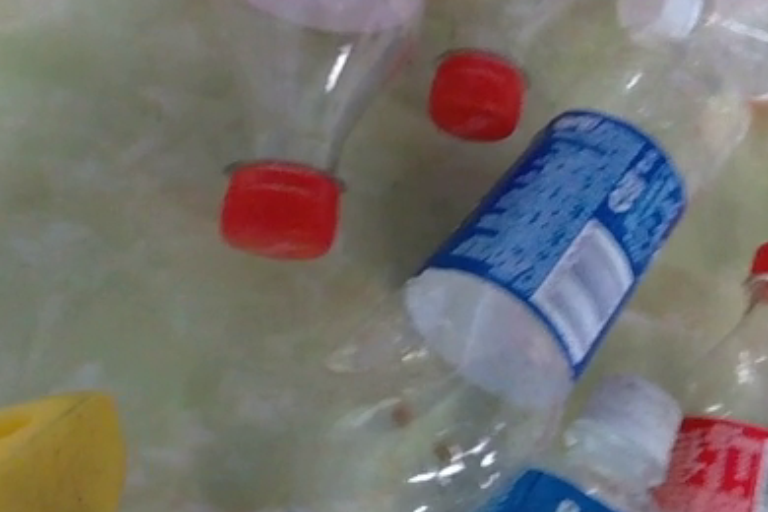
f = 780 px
**Question:** Tell me if the gripper is on the right or left side of the red cap near (280, 207) as shown in the photo.
(A) left
(B) right
**Answer:** (B) right

**Question:** would the gripper's fingertips end up short of the red cap near (280, 207) after going 4 centimetres forward?
(A) No
(B) Yes
**Answer:** (B) Yes

